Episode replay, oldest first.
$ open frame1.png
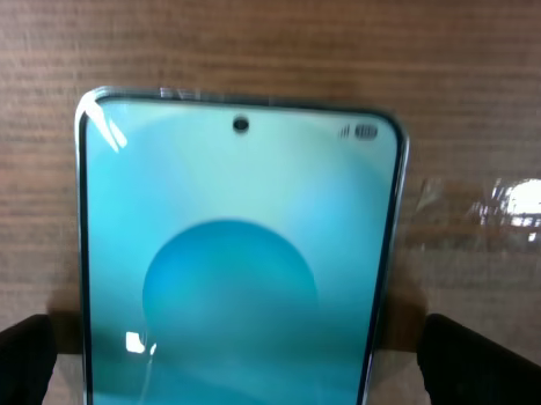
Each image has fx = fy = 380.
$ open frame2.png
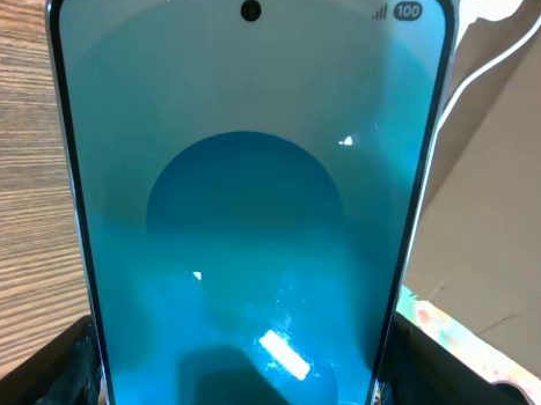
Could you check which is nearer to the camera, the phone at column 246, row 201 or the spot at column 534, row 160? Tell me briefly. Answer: Going with the phone at column 246, row 201.
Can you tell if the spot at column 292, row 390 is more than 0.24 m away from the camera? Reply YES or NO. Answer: NO
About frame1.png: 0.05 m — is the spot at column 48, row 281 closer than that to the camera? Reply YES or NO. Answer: NO
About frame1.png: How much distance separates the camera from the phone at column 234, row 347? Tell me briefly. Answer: Approximately 0.095 m.
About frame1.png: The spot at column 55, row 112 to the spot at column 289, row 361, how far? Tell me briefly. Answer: About 0.084 m, straight-line.
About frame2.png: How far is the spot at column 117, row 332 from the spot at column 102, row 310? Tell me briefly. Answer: 0.007 m
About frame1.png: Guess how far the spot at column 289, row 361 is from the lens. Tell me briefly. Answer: 0.097 m, roughly.
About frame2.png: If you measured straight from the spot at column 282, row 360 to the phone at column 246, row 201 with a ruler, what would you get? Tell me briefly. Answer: Best guess: 0.044 m.
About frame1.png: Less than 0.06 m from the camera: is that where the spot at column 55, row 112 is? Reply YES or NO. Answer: NO
